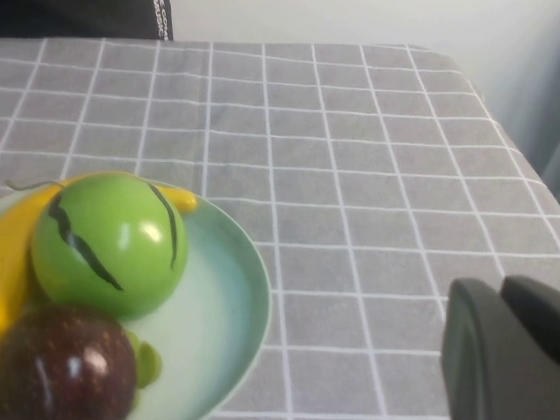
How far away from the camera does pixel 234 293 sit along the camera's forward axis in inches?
13.62

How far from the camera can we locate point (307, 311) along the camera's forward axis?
1.116 ft

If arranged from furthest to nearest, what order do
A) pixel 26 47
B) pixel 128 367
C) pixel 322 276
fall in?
pixel 26 47, pixel 322 276, pixel 128 367

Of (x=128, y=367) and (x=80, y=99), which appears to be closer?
(x=128, y=367)

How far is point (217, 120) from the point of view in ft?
1.510

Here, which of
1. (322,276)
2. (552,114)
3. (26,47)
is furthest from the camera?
(552,114)

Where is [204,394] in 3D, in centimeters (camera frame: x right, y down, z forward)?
(-3.8, 9.2, 30.0)

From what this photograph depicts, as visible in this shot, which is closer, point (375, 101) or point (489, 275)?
point (489, 275)

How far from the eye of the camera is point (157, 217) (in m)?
0.311

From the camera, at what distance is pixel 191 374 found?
1.013 feet

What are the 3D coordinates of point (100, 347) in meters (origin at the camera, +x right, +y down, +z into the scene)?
(-0.078, 0.060, 0.260)

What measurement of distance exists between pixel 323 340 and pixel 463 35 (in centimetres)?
75.0

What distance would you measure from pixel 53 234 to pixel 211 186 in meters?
0.133

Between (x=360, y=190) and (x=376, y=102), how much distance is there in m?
0.116

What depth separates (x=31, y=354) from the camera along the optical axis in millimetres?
250

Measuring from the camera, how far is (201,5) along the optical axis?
858 mm

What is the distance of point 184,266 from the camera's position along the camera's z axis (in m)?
0.329

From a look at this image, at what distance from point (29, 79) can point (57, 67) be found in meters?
0.027

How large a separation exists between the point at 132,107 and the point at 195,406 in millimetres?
250

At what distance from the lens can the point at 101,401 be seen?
0.250 meters

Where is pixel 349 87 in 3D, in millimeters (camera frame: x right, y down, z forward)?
(59, -105, 518)

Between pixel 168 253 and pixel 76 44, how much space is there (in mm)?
285

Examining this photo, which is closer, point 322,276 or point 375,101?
point 322,276
